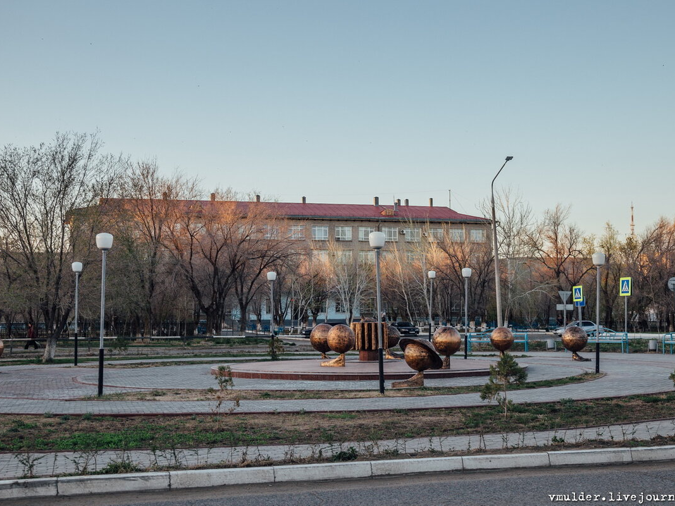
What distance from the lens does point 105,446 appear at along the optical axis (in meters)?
8.39

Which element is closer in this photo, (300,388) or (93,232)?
(300,388)

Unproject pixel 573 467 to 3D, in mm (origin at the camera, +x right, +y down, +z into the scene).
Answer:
(2540, 2306, 7375)

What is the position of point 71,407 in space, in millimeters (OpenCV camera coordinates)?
(-4856, 2828, 12593)

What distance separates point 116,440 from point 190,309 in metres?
47.9

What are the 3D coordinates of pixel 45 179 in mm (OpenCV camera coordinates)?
(-12120, -3035, 28643)

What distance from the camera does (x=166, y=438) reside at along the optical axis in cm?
896

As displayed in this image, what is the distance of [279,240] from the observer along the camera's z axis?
49.5 m

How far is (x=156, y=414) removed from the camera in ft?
37.2

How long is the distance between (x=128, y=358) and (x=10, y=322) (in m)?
20.5

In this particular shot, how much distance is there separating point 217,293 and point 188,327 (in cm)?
500

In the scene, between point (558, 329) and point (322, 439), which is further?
point (558, 329)

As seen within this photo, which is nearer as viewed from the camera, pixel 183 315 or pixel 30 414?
pixel 30 414

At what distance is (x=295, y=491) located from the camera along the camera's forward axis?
6.50 metres

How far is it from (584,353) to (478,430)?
890 inches

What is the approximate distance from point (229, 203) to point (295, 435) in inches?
1578

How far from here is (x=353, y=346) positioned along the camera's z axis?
20.5 m

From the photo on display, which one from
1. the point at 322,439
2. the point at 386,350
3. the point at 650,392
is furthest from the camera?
the point at 386,350

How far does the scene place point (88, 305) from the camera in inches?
1204

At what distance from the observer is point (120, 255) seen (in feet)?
127

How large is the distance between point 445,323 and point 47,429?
50.8m

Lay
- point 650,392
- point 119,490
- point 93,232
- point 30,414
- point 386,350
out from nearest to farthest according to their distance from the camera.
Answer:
point 119,490, point 30,414, point 650,392, point 386,350, point 93,232

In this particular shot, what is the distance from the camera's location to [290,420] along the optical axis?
10.6m
